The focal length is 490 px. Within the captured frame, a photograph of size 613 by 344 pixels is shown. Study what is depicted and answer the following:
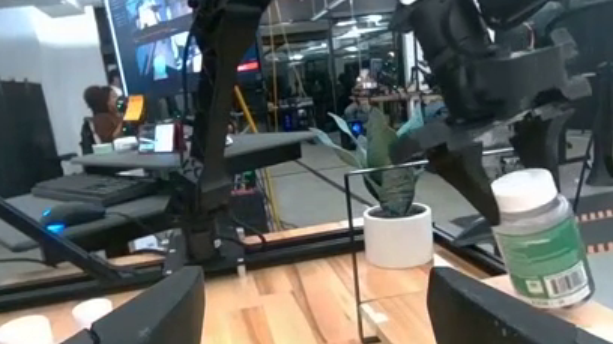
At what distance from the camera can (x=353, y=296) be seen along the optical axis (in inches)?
23.96

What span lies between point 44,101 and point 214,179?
4.841 m

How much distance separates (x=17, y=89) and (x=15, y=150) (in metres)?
0.601

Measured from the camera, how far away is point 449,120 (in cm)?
42.6

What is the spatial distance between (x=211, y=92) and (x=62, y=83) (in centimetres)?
458.4

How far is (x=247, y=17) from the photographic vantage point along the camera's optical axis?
606mm

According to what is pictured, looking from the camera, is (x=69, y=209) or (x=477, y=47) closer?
(x=477, y=47)

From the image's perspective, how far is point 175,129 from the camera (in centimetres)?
118.5

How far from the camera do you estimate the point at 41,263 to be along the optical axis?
2.688 ft

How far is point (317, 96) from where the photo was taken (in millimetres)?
5021

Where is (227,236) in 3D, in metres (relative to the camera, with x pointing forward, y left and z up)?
(0.750, 0.124, -0.102)

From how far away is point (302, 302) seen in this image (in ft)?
1.993

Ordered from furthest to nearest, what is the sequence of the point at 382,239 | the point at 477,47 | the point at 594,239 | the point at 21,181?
1. the point at 21,181
2. the point at 594,239
3. the point at 382,239
4. the point at 477,47

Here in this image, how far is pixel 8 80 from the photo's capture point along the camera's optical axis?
4.372m

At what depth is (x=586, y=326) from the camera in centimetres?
40.9

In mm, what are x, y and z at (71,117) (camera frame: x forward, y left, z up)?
(4667, 2322, 534)

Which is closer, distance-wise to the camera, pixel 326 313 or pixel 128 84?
pixel 326 313

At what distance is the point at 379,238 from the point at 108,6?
45.08 inches

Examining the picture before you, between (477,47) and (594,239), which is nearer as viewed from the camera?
(477,47)

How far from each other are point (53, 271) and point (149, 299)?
0.832m

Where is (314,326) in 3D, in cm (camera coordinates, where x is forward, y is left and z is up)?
(54.3, -0.9, -17.6)

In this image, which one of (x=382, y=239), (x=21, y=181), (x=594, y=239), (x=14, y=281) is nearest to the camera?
(x=382, y=239)

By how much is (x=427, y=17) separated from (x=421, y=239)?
0.347 metres
